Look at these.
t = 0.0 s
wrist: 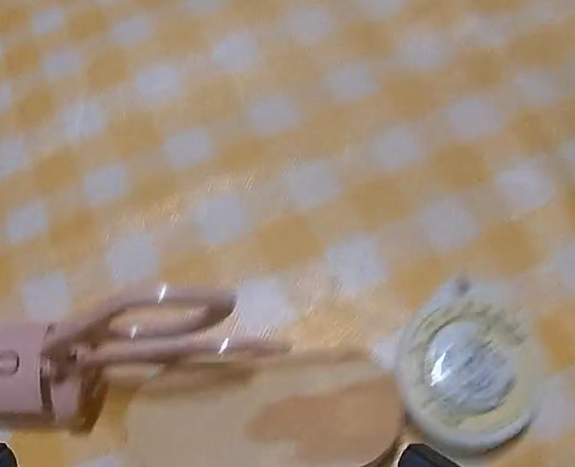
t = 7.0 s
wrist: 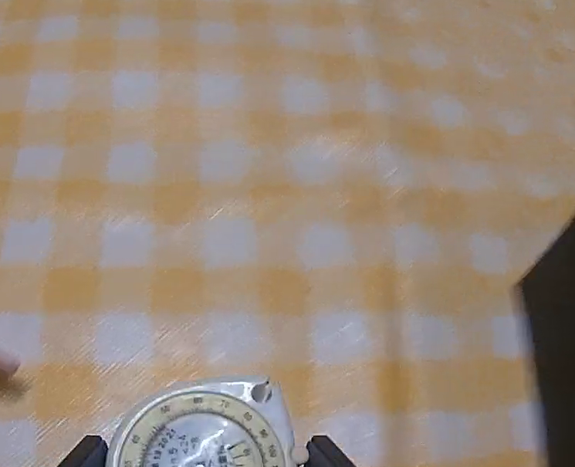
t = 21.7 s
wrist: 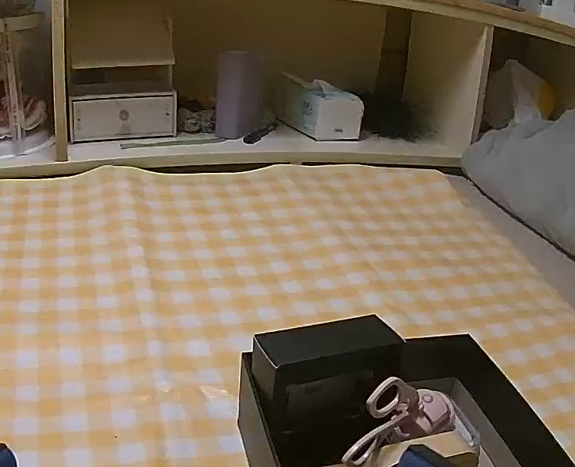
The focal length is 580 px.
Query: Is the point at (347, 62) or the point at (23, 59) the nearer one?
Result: the point at (23, 59)
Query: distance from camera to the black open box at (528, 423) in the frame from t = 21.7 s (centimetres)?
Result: 40.1 cm
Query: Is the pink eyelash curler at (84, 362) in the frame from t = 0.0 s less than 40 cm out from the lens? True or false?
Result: true
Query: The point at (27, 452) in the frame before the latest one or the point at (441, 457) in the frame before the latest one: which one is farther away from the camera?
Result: the point at (441, 457) in the frame before the latest one
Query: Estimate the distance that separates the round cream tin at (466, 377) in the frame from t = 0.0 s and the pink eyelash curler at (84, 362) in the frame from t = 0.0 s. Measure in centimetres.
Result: 14.4 cm
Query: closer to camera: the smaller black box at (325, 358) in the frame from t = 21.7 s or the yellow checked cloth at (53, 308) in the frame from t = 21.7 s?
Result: the smaller black box
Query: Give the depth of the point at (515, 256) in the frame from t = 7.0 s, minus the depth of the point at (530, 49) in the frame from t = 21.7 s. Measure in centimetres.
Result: -105.7 cm
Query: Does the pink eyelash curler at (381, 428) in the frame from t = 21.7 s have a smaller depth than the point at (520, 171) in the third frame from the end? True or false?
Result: false
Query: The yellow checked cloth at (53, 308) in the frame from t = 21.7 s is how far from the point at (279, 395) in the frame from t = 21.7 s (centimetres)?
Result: 29.2 cm
